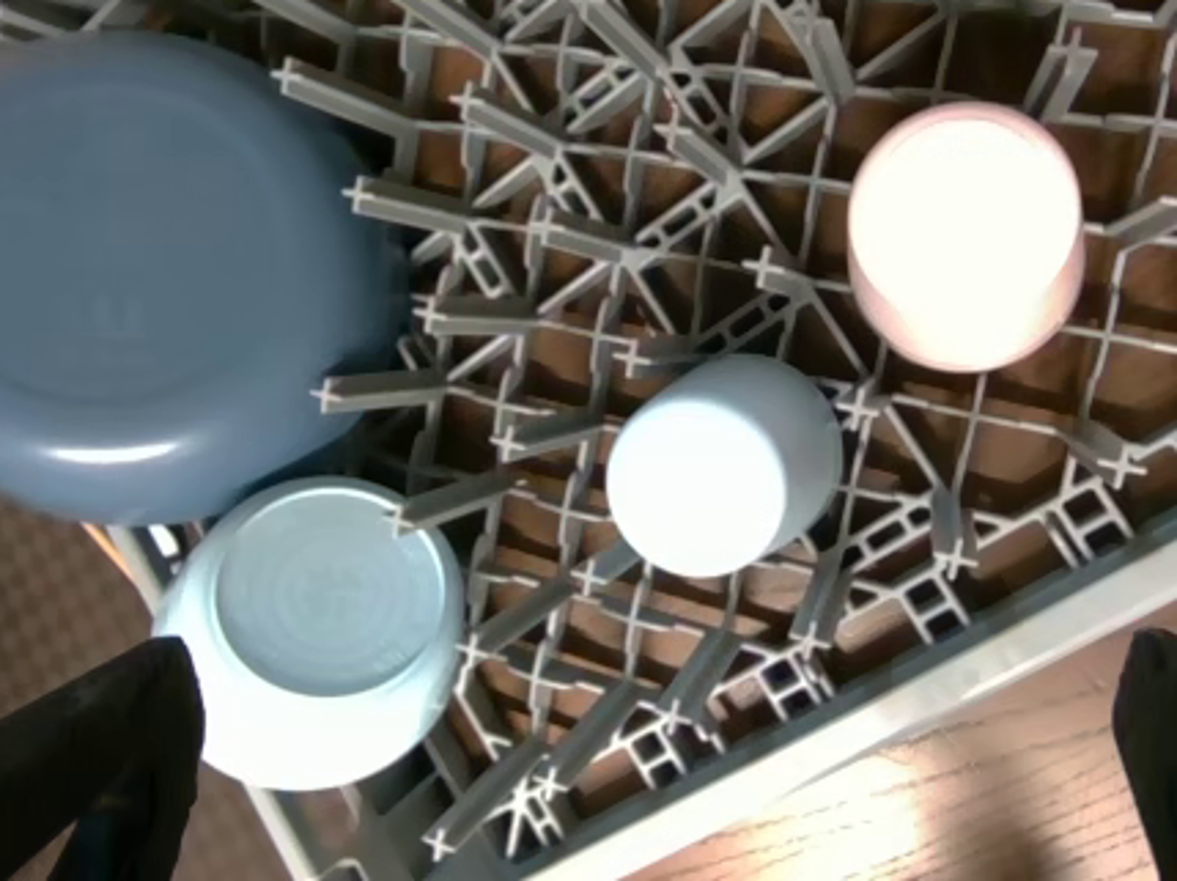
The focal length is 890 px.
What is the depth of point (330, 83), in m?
0.347
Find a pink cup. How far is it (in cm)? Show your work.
Location: (967, 240)
Edge pixels: (849, 237), (1082, 237)
Apparent span = 1082 - 849 = 233 px
True span ≈ 5.8 cm
Depth = focal length · true span / apparent span = 890 · 5.8 / 233 = 22.2 cm
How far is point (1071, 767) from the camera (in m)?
0.340
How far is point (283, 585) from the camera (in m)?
0.322
